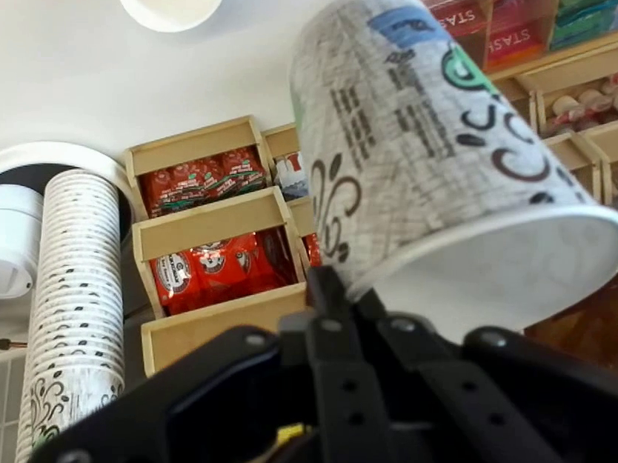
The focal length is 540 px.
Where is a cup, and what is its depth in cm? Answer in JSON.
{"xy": [465, 230], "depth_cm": 12.7}
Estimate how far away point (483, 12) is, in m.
0.536
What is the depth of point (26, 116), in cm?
61.7
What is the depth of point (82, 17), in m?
0.546
